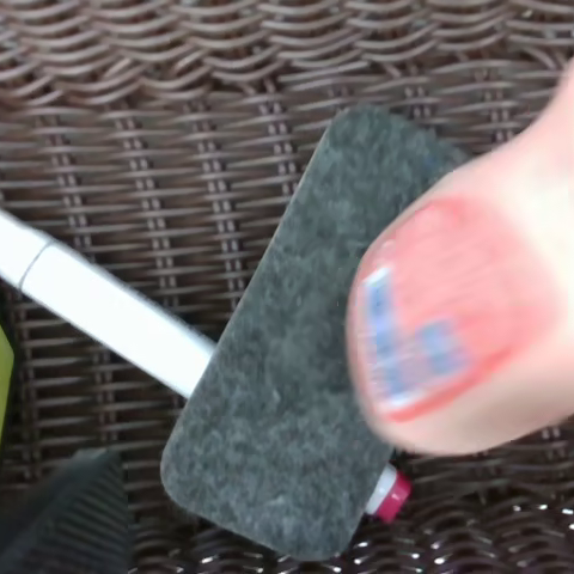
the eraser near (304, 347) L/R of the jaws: Left
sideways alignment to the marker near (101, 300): Left 6.7 centimeters
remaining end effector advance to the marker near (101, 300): 7.3 centimeters
